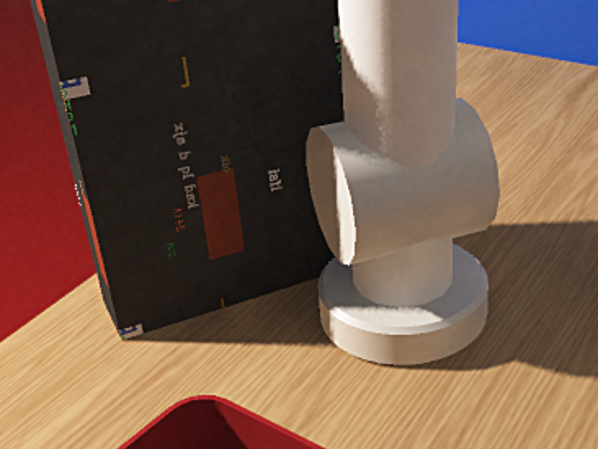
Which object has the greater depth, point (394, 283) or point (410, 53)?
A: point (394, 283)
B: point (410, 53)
A
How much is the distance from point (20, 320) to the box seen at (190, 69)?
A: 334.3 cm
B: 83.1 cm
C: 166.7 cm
C
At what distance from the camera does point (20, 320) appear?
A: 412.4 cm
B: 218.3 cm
B
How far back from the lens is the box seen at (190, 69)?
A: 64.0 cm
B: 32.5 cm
A
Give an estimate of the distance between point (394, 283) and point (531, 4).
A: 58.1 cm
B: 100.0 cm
A
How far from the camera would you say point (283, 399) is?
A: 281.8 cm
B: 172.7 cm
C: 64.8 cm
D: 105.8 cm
C
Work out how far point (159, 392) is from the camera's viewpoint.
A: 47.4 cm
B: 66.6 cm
B
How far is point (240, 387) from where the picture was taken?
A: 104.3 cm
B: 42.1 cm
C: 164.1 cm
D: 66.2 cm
D
